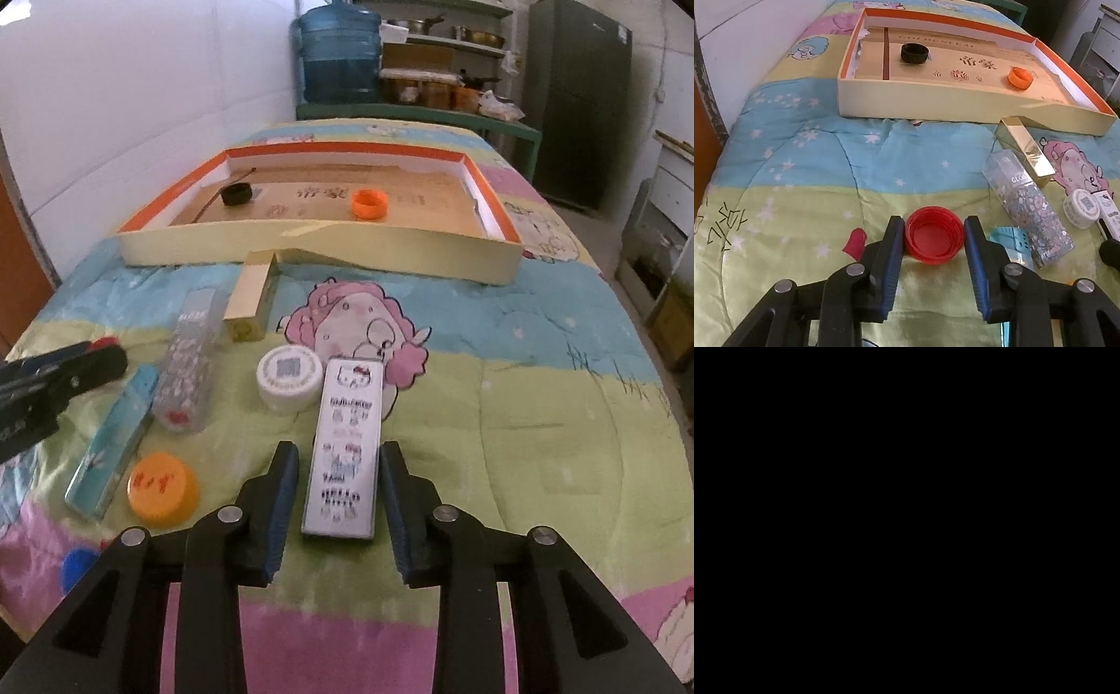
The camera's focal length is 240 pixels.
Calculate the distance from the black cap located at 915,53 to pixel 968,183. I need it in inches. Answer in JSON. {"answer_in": 6.6}
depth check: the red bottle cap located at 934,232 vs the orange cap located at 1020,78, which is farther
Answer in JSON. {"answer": "orange cap"}
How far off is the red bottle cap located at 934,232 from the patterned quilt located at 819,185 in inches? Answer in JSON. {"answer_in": 2.8}
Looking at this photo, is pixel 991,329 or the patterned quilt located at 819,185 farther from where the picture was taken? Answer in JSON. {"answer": "patterned quilt located at 819,185"}
